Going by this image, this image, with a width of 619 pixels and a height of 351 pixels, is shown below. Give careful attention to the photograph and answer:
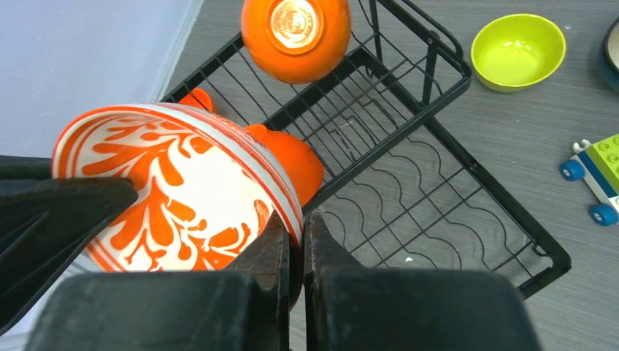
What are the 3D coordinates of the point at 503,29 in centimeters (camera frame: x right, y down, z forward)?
(29.2, -22.2, 46.2)

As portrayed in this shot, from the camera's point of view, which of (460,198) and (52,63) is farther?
(52,63)

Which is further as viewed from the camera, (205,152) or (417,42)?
(417,42)

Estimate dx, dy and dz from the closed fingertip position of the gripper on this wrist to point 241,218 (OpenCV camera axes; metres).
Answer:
(-0.032, 0.003, 0.020)

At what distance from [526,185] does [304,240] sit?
0.45 m

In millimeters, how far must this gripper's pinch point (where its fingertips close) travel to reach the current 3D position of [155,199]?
79

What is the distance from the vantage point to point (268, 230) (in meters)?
0.11

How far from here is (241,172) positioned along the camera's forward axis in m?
0.16

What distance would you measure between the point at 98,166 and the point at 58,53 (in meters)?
0.60

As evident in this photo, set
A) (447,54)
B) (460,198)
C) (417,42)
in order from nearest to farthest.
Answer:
(447,54)
(460,198)
(417,42)

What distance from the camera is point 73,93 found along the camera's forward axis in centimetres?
61.0

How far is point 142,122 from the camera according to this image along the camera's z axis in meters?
0.13

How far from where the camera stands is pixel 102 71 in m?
0.65

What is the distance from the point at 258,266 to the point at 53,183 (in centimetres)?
10.4

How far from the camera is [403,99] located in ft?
1.62

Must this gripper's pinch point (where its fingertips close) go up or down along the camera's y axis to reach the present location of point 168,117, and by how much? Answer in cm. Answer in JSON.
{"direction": "up", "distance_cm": 4.0}

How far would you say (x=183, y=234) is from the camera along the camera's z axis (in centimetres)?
17.2

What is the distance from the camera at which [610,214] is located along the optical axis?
0.38 metres

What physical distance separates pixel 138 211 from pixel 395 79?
415mm

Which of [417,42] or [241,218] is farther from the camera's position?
[417,42]

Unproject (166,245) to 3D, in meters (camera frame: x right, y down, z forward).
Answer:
(-0.075, 0.035, 0.170)

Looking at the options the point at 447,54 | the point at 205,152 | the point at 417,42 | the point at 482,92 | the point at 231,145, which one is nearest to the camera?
the point at 231,145

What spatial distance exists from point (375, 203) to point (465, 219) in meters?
0.13

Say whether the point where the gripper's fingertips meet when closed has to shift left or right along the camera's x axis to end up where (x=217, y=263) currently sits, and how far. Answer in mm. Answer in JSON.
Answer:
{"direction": "left", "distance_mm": 45}

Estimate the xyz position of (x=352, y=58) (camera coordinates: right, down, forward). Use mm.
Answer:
(75, -195, 510)

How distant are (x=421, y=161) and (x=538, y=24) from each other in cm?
24.8

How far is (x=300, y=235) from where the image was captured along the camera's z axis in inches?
4.39
